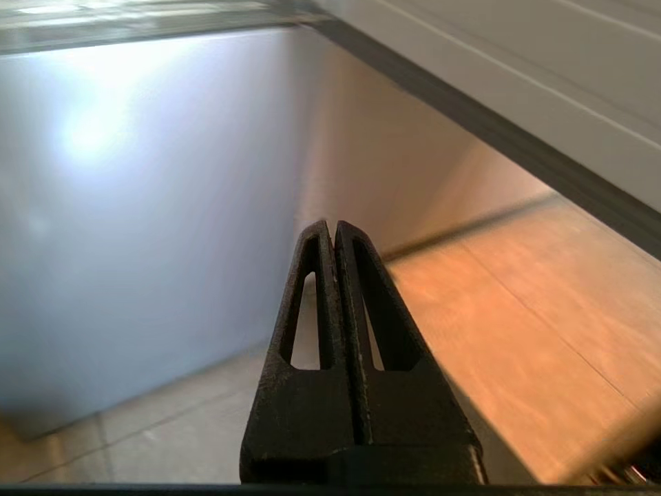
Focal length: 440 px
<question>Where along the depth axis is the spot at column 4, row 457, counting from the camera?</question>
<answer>That's 84.2 centimetres.</answer>
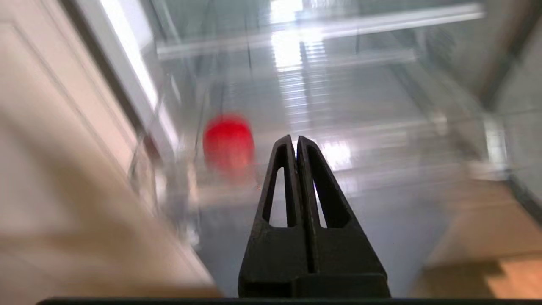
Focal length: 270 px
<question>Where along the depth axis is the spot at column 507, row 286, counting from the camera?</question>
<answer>That's 97.7 centimetres.</answer>
